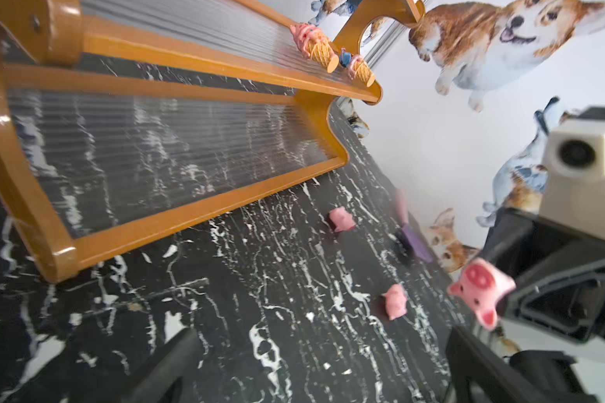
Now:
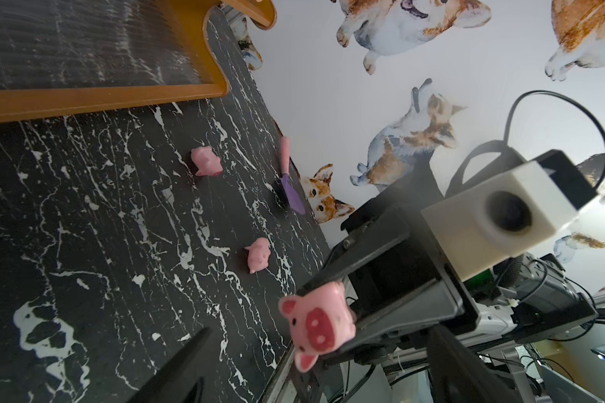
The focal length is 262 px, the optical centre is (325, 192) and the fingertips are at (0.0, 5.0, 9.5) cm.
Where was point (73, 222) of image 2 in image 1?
[270, 270]
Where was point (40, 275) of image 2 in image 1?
[258, 307]
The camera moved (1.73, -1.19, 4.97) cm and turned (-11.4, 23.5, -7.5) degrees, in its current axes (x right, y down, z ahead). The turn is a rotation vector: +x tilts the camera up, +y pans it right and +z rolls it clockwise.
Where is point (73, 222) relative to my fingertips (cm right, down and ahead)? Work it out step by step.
Match in image 1: (270, 270)
Lens distortion: small
Corrected for the turn = (270, 270) rotated by (11.4, -23.5, 7.5) degrees = (136, 208)
Disparity in x = 136 - 73 = 63 px
Pixels from centre = 136 - 325 = -189 px
Depth = (focal length * move right - pixels from centre * move ahead) / disparity = (262 * 1.73 - (-189) * 4.97) / 63 = (453.26 - (-939.33)) / 63 = 1392.59 / 63 = 22.1 cm
Right of the camera: about -21.3 cm
Down from the camera: about 2.3 cm
Offset = (right, down, depth) - fingertips = (-21.3, 2.3, 22.1) - (0.0, 5.0, 9.5) = (-21.3, -2.7, 12.6) cm
Between the fingers? no
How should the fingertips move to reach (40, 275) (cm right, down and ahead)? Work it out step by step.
Match in image 1: (258, 307)
Lens distortion: small
Corrected for the turn = (258, 307) rotated by (11.4, -23.5, 7.5) degrees = (117, 248)
Disparity in x = 117 - 40 = 77 px
Pixels from centre = 117 - 325 = -208 px
Depth = (focal length * move right - pixels from centre * move ahead) / disparity = (262 * 1.73 - (-208) * 4.97) / 77 = (453.26 - (-1033.76)) / 77 = 1487.02 / 77 = 19.3 cm
Right of the camera: about -21.1 cm
Down from the camera: about 5.8 cm
Offset = (right, down, depth) - fingertips = (-21.1, 5.8, 19.3) - (0.0, 5.0, 9.5) = (-21.1, 0.8, 9.8) cm
Between the fingers? no
